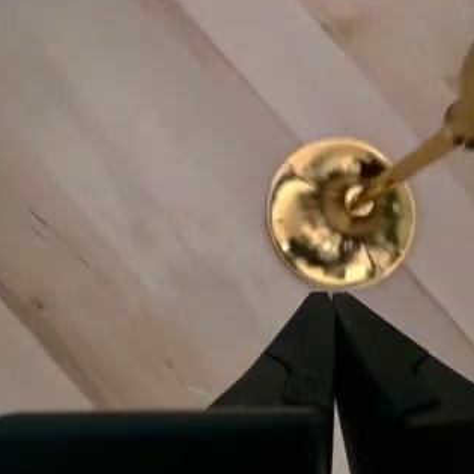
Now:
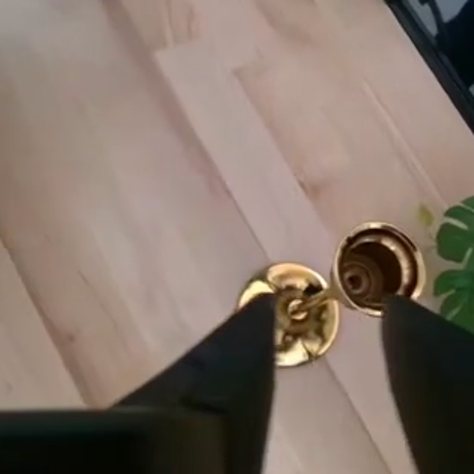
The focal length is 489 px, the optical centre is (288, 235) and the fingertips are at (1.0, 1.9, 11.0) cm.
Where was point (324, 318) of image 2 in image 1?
[396, 211]
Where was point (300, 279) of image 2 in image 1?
[345, 158]
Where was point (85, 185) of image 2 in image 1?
[10, 85]
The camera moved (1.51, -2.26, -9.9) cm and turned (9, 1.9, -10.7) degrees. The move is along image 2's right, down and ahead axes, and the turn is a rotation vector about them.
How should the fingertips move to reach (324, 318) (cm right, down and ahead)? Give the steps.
In image 1: (396, 211)
Lens distortion: small
Without the rotation = (396, 211) rotated by (-9, -1.9, 10.7) degrees = (375, 307)
Disparity in x = 375 − 324 = 51 px
Pixels from centre = 375 − 288 = 87 px
Depth = (focal length × move right − pixels from centre × move ahead) ÷ disparity = (489 × 1.51 − 87 × (-9.9)) ÷ 51 = (738.39 − (-861.3)) ÷ 51 = 1599.69 ÷ 51 = 31.4 cm
Right of the camera = (x − centre x) × depth ÷ focal length = (324 − 288) × 31.4 ÷ 489 = 2.3 cm
Down from the camera = (y − centre y) × depth ÷ focal length = (318 − 235) × 31.4 ÷ 489 = 5.3 cm
From the fingertips = (right, down, depth) − fingertips = (2.3, 5.3, 31.4) − (1.0, 1.9, 11.0) = (1.3, 3.4, 20.4) cm
Is that point where the fingertips would close? no
